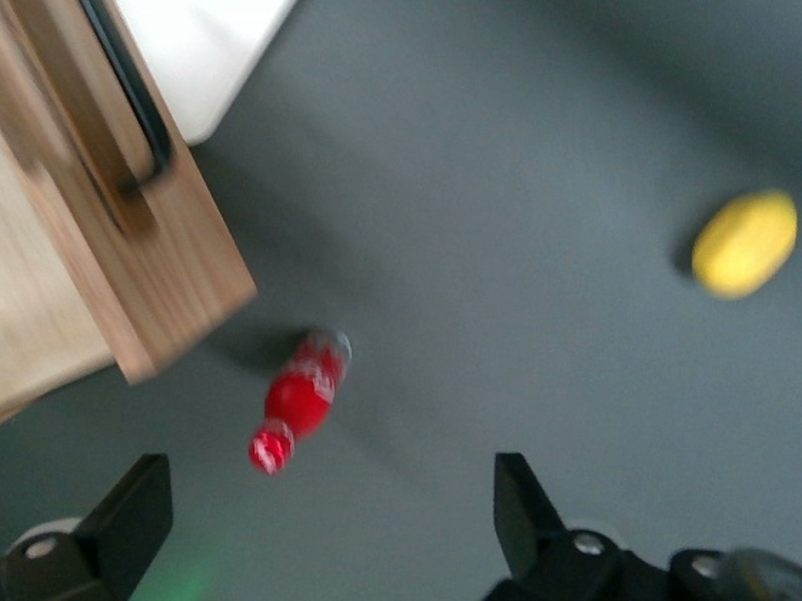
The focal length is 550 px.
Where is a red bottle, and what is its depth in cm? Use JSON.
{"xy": [302, 392], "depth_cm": 43.5}
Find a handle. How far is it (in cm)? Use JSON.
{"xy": [149, 118], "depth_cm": 25.1}
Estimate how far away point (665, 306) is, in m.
0.50
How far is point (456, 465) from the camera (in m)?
0.57
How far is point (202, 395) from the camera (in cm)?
59.3
